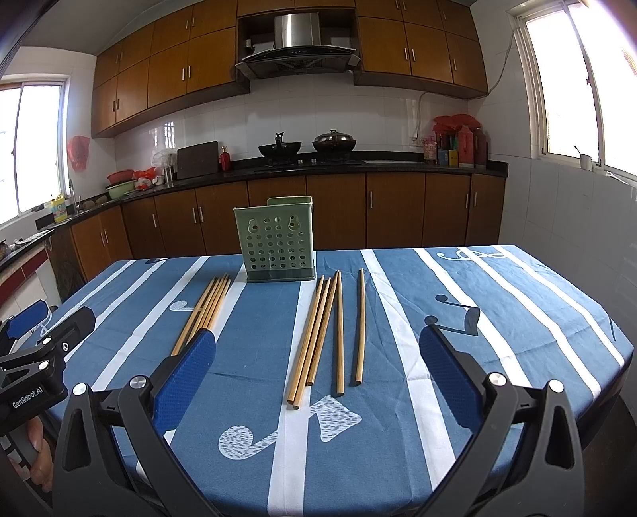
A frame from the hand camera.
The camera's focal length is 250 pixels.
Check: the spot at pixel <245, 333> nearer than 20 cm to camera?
No
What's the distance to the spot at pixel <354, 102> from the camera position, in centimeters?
175.9 cm
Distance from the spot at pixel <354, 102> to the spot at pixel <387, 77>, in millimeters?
391 mm
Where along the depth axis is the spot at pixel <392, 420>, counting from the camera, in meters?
0.189 m
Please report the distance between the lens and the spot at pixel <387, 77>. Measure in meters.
1.441 m
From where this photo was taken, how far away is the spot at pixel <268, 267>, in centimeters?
44.1 cm
